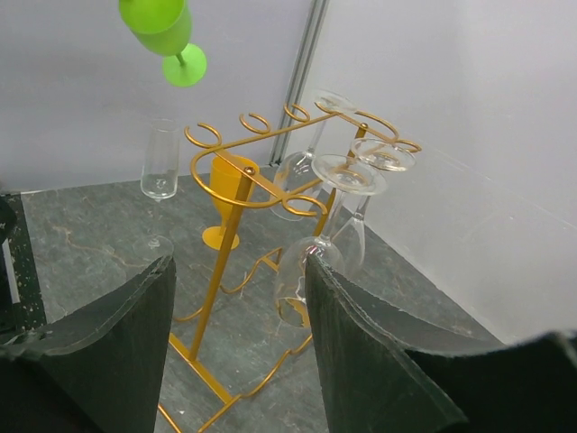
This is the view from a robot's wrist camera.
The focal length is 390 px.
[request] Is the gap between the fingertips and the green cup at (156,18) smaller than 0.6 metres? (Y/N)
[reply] Y.
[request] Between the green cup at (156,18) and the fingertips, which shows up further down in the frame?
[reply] The fingertips.
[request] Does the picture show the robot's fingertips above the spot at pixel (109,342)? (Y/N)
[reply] Y.
